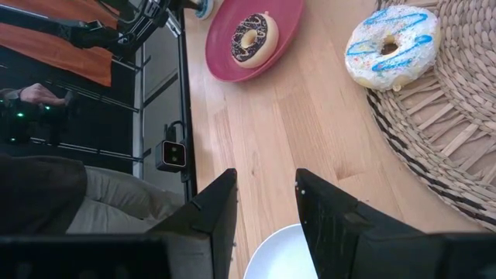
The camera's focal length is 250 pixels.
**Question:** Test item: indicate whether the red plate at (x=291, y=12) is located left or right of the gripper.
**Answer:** right

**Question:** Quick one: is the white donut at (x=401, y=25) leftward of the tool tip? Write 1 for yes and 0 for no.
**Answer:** 0

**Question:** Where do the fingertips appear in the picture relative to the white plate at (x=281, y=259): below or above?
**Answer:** above

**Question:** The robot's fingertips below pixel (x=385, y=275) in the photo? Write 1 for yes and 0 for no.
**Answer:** 0

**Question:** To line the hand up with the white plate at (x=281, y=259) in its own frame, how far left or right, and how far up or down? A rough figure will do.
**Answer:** right: 0.03 m, then down: 0.18 m

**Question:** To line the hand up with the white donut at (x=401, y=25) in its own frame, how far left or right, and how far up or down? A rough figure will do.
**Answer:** right: 0.14 m, then up: 0.07 m

